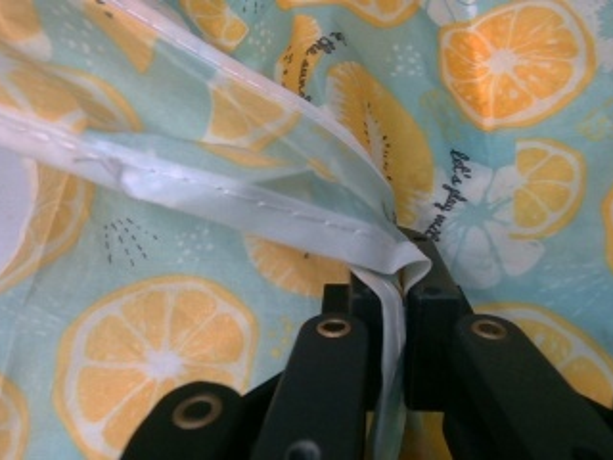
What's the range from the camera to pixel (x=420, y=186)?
102 mm

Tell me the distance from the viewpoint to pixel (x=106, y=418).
110 mm

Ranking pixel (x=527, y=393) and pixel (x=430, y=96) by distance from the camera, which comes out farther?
pixel (x=430, y=96)

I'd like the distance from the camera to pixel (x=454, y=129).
108 mm

